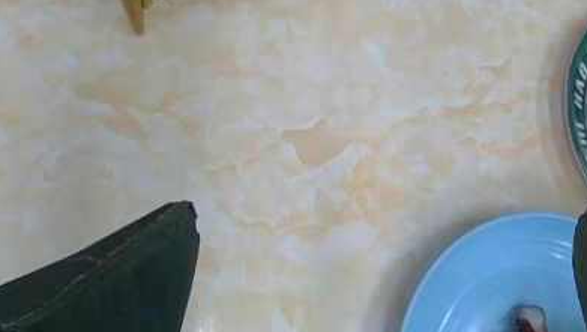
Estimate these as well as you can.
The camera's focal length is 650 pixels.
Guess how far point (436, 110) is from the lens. around 42.9 centimetres
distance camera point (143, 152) around 38.9 centimetres
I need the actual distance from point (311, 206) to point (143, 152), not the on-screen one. around 10.3 centimetres
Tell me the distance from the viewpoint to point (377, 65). around 42.9 centimetres
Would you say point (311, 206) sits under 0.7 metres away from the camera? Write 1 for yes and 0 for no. 1
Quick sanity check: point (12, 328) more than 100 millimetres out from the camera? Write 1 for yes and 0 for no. 0
